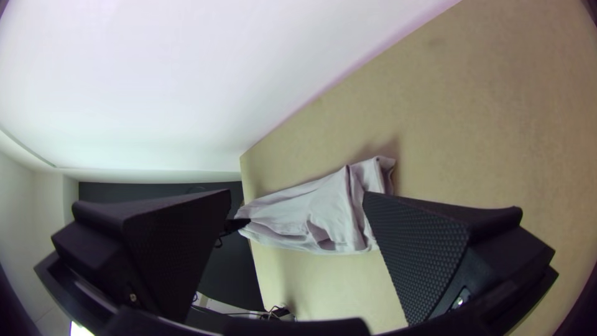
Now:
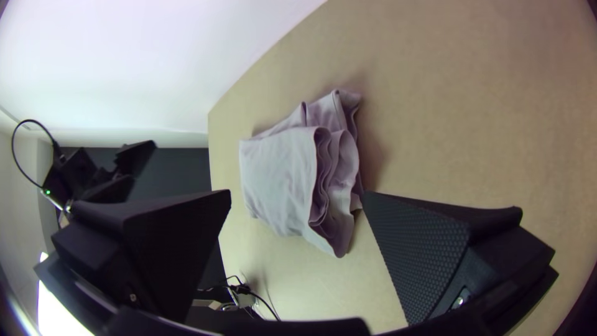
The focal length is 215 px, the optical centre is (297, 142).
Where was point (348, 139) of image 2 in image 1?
hidden
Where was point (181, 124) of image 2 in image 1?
[211, 166]
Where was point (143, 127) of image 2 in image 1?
[173, 169]
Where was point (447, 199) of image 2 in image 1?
hidden
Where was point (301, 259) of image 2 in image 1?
[343, 285]
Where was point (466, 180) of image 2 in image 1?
hidden
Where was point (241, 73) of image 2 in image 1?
[274, 125]
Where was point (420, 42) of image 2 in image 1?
[436, 120]
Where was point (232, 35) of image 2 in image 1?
[268, 99]
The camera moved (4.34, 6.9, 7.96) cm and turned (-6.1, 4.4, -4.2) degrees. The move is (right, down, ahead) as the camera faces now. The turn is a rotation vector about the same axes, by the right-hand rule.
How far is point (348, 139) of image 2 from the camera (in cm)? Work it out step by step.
In image 1: hidden, so can't triangulate
Depth by eye ≈ 26.0 cm
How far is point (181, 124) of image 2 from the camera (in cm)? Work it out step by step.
In image 1: (211, 166)
Lens distortion: too large to triangulate
Depth by eye ≈ 98.1 cm
